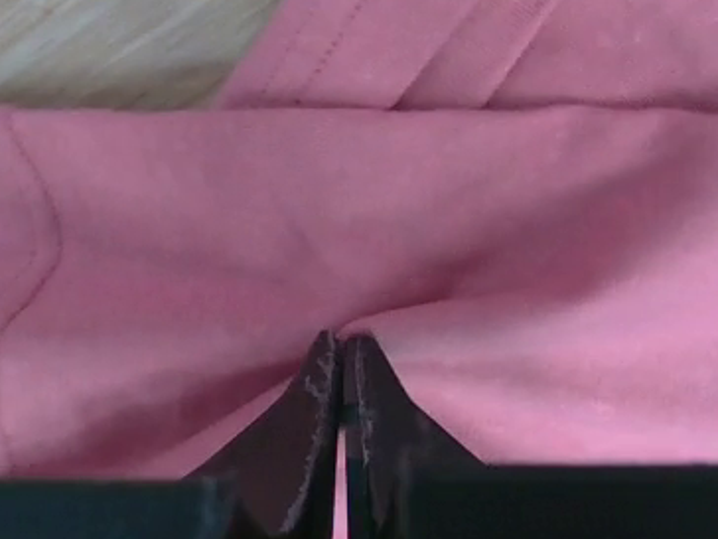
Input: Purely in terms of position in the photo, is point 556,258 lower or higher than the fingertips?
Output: higher
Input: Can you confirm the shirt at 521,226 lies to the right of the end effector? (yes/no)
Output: yes
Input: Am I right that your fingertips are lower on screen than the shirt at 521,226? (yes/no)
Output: yes
